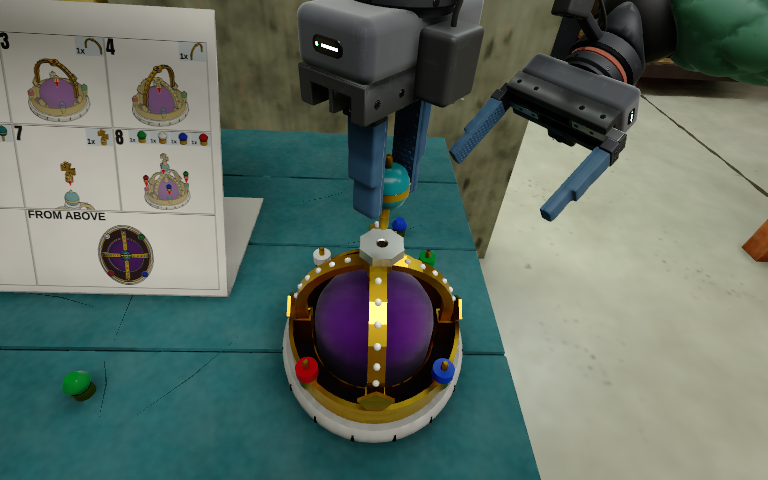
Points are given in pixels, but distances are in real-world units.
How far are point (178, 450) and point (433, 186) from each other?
48.9 cm

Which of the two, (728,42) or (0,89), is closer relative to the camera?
(728,42)

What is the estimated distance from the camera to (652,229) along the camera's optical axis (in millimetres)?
1928

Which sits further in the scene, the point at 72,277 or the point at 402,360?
the point at 72,277

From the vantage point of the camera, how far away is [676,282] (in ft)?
5.462

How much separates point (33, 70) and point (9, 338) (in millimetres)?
274

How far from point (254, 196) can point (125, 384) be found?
12.24 inches

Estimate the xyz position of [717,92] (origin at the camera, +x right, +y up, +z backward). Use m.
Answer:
(2.949, 1.304, -3.433)

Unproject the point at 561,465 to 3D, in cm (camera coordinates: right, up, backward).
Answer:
(50.4, -64.0, -110.2)

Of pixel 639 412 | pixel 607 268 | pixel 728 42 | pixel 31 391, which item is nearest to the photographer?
pixel 728 42

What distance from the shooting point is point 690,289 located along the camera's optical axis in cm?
163.9

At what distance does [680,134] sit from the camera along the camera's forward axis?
108.43 inches

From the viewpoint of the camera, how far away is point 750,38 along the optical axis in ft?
0.955

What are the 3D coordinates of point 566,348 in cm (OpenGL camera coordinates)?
(65.3, -38.8, -138.9)

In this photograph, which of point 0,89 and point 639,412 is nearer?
point 0,89

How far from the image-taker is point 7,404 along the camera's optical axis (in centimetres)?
35.2

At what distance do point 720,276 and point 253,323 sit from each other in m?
2.068

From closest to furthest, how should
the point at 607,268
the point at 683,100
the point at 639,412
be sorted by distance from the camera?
the point at 639,412, the point at 607,268, the point at 683,100

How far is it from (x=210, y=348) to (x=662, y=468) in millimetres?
1322

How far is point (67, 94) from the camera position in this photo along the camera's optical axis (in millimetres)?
396

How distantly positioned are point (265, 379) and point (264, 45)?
1.020m

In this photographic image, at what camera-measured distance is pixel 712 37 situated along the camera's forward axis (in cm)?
31.3

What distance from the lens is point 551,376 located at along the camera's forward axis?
1.305 m
